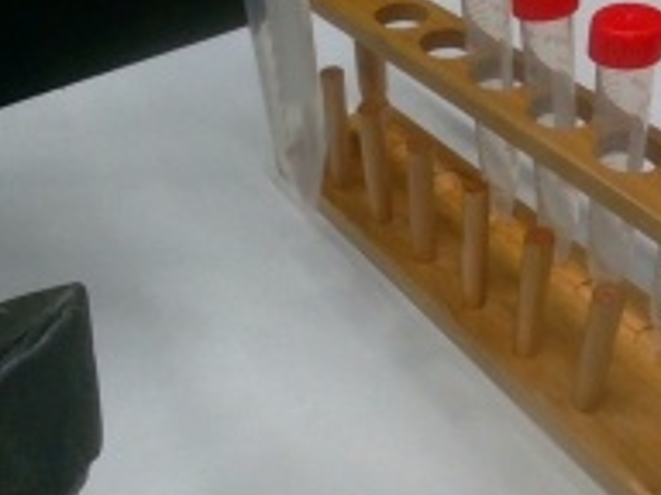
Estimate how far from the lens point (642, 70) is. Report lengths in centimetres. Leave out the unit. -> 20.5
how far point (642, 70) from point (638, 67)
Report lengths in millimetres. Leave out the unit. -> 3
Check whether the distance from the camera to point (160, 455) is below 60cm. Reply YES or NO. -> YES.
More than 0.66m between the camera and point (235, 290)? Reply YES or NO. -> NO.
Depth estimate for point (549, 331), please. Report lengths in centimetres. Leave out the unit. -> 27.3
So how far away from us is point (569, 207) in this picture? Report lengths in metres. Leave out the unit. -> 0.275
